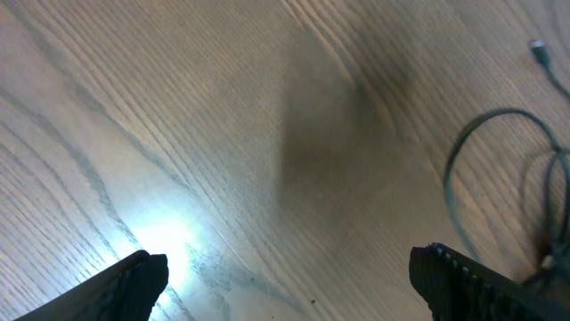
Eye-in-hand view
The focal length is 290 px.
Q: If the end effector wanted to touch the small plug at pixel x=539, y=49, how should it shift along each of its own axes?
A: right: 27.7cm, up: 4.4cm, forward: 26.6cm
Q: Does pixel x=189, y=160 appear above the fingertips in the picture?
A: yes
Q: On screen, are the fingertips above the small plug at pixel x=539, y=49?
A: no
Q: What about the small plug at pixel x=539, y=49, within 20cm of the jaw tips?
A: no
